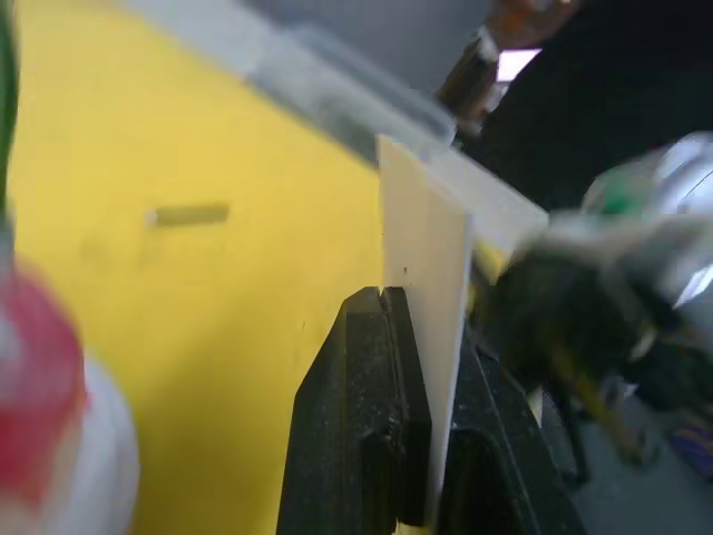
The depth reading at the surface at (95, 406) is 170 mm.
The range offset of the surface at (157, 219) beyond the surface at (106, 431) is 118 mm.
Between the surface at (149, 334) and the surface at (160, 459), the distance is 65 mm.
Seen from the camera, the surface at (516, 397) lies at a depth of 66 mm.
